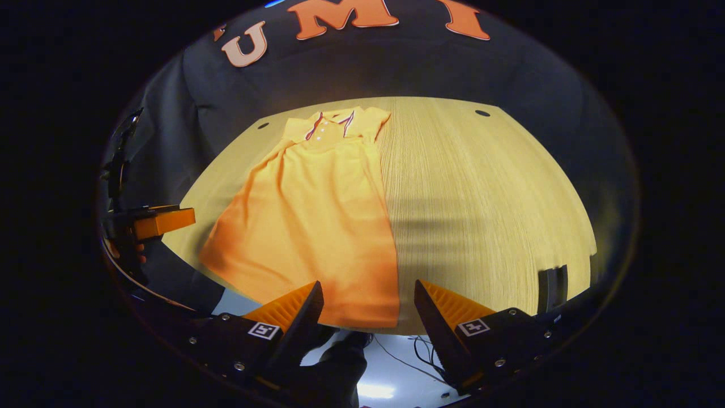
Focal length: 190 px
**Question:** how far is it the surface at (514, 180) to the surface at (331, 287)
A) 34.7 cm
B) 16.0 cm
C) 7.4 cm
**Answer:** A

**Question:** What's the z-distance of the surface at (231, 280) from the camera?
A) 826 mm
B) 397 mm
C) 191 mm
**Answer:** C

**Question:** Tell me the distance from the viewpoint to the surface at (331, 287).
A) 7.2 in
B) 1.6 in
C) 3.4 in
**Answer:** A

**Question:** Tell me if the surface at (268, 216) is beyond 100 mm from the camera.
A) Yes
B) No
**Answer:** A

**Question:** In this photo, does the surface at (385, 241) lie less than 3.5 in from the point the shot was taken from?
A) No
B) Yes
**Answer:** A

